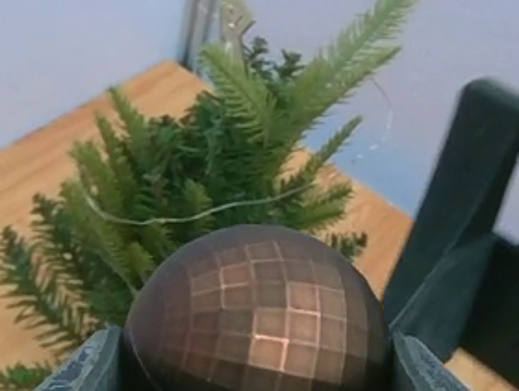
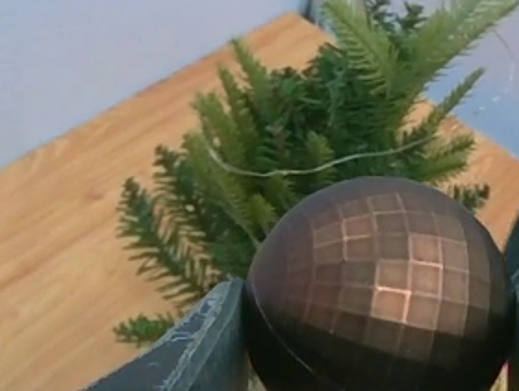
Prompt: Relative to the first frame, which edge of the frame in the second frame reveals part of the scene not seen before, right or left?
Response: left

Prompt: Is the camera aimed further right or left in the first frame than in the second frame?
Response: right

